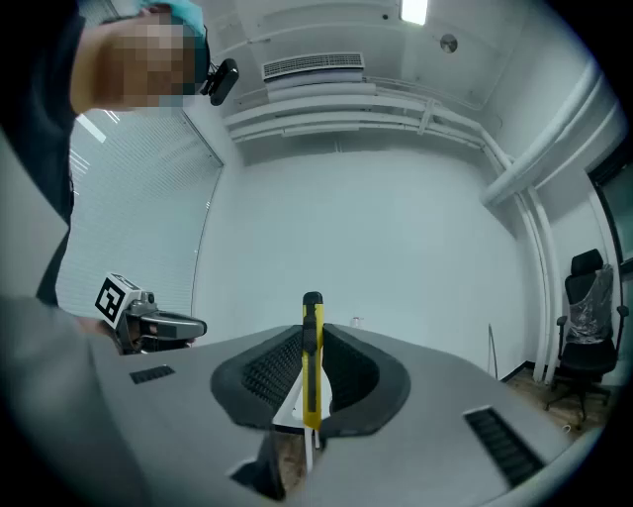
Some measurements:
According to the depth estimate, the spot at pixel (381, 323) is 3.2 ft from the camera.
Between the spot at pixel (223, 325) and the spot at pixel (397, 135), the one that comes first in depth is the spot at pixel (223, 325).
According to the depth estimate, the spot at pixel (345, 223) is 4.0 ft from the camera.
